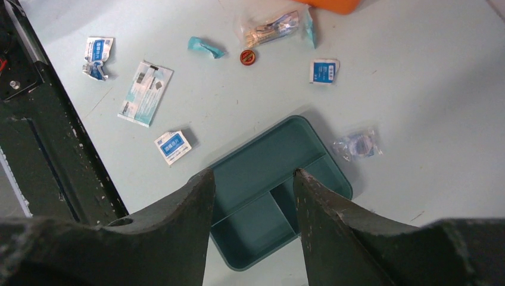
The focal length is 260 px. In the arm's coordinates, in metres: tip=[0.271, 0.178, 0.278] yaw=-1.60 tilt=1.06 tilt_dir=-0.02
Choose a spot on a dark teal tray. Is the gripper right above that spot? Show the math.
Dark teal tray: at (255, 223)
Where the gripper would land: (256, 183)
Error right in the picture ≈ -0.002 m
Error up in the picture ≈ -0.060 m
Picture right, in the arm's axes = (cos(yaw), sin(yaw)) = (cos(-1.60), sin(-1.60)) = (-0.029, -1.000)
Picture up, in the arm's axes = (-sin(yaw), cos(yaw)) = (1.000, -0.029)
Move = error right × picture right + error up × picture up = -0.002 × (-0.029, -1.000) + (-0.060) × (1.000, -0.029) = (-0.060, 0.004) m
Goal = tip + move = (0.271, 0.178) + (-0.060, 0.004) = (0.211, 0.182) m
Length of the move = √((-0.060)² + 0.004²) = 0.060 m
Lined up (within 0.02 m)? 0.060 ≥ 0.02, so no
